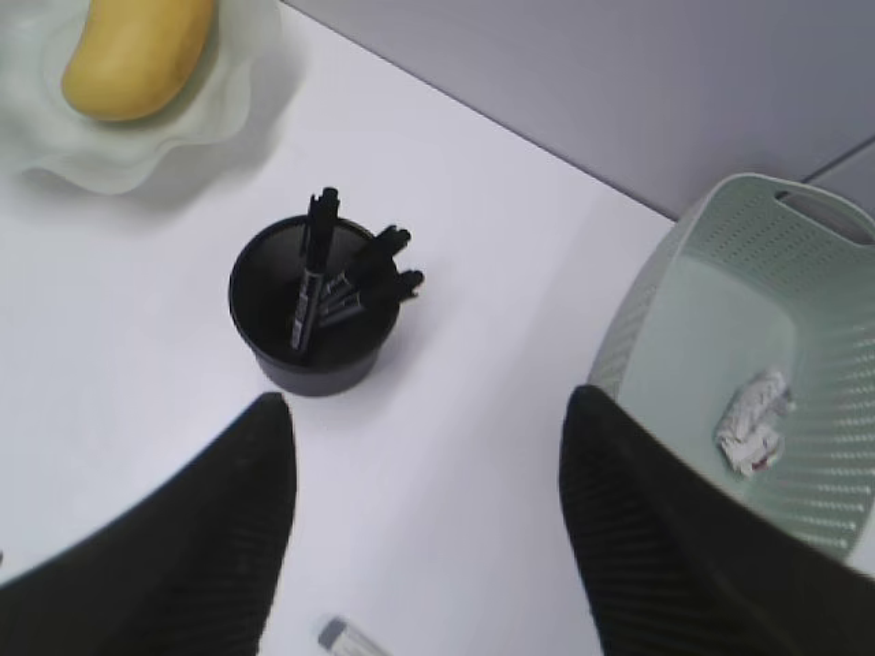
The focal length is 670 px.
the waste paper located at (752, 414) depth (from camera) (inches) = 17
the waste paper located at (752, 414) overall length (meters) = 0.07
